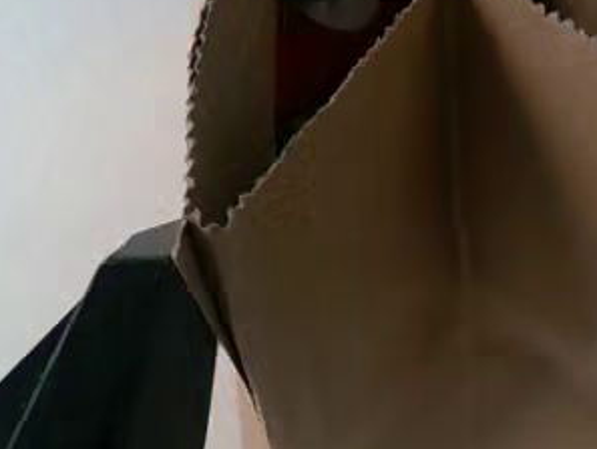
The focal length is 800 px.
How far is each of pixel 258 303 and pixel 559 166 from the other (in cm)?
4.1

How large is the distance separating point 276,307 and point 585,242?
41 mm

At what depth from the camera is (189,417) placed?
82 mm

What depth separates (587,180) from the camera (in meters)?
0.092

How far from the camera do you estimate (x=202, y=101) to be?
0.084 metres

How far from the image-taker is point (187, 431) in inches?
3.23

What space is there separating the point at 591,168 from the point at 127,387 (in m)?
0.057

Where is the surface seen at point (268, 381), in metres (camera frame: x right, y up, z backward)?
(-0.003, -0.018, -0.094)

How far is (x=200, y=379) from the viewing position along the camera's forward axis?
8.5 cm

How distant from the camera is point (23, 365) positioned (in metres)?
0.073

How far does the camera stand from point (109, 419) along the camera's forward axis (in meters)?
0.066

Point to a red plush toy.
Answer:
(330, 37)

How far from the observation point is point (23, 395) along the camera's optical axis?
0.070 metres

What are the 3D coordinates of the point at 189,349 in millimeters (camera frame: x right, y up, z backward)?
(-11, -12, -81)
